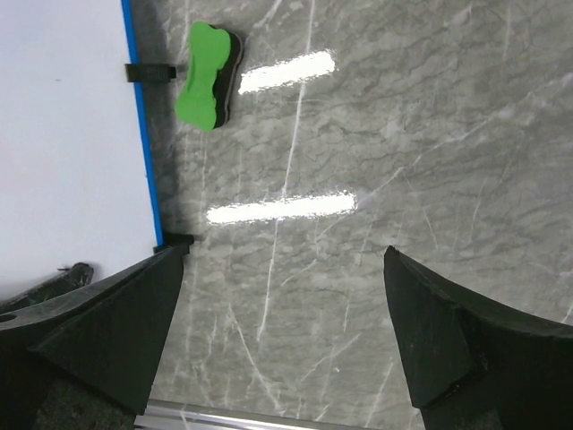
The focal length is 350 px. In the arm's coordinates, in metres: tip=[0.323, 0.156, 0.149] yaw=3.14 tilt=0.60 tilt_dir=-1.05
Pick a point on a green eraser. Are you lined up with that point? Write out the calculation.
Green eraser: pixel (208, 76)
Going straight down, the gripper lands at: (346, 176)
Gap right in the picture ≈ -0.100 m
Gap up in the picture ≈ 0.073 m
Picture right, in the arm's axes = (cos(yaw), sin(yaw)) = (cos(3.14), sin(3.14)) = (-1.000, 0.002)
Picture up, in the arm's axes = (-sin(yaw), cos(yaw)) = (-0.002, -1.000)
Move = gap right × picture right + gap up × picture up = -0.100 × (-1.000, 0.002) + 0.073 × (-0.002, -1.000) = (0.100, -0.073) m
Goal = tip + move = (0.323, 0.156) + (0.100, -0.073) = (0.423, 0.083) m
Distance to move = √(0.100² + (-0.073)²) = 0.124 m
Lined up (within 0.02 m)? 0.124 ≥ 0.02, so no
